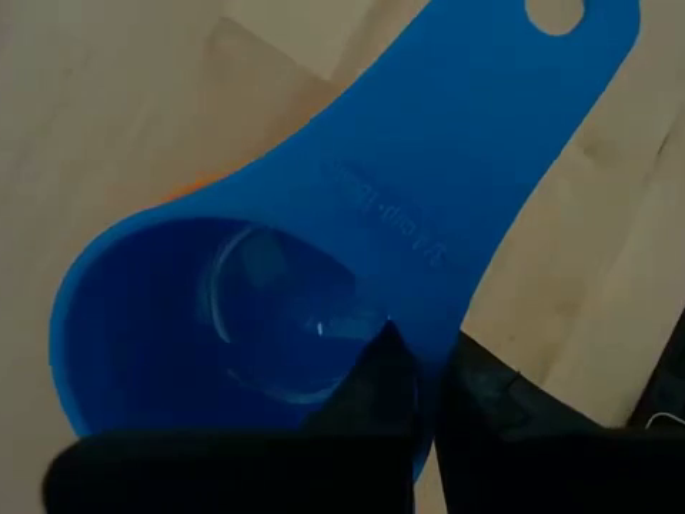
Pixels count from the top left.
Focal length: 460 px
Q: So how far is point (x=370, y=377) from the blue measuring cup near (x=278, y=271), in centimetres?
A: 6.8 cm
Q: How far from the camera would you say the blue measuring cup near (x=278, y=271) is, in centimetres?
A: 13.5 cm
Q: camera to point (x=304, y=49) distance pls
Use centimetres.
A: 16.2 cm
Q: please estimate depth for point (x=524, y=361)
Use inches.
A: 7.7 in
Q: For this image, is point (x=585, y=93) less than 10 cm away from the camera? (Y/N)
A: Y
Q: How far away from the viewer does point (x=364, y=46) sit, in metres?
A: 0.167 m
